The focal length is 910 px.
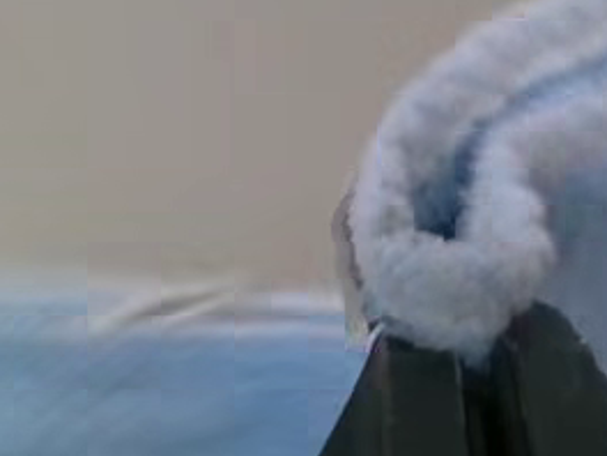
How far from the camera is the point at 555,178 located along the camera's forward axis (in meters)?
0.096

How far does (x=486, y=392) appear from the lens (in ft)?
0.252

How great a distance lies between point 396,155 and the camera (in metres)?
0.091

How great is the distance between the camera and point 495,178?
8.9 centimetres

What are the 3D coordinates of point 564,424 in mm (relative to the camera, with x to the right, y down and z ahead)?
(20, 15, 68)

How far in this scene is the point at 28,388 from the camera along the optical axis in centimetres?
19.9

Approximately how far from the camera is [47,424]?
7.56 inches

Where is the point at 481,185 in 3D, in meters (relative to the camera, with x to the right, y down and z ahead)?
(0.018, -0.004, 0.089)

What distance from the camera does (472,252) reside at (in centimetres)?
8.1

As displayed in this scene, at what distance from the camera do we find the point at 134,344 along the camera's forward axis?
200 mm

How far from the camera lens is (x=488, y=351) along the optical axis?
0.255ft

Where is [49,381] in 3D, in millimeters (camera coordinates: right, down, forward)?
(-55, 33, 199)
